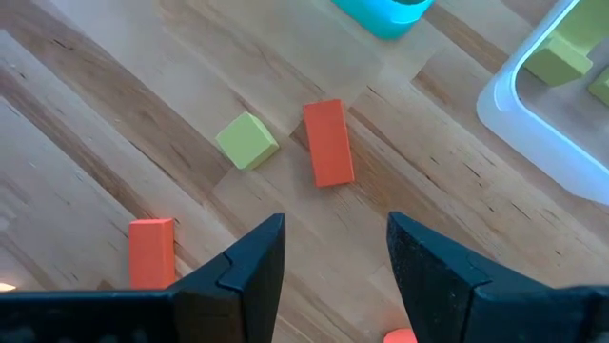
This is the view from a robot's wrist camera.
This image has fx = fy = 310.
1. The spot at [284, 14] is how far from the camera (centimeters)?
24.3 cm
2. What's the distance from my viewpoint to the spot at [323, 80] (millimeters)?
240 mm
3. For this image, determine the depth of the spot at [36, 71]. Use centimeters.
26.0 cm
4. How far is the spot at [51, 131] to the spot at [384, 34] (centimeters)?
28.4 cm
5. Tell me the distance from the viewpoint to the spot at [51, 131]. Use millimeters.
259 mm
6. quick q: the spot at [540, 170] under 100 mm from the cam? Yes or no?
no
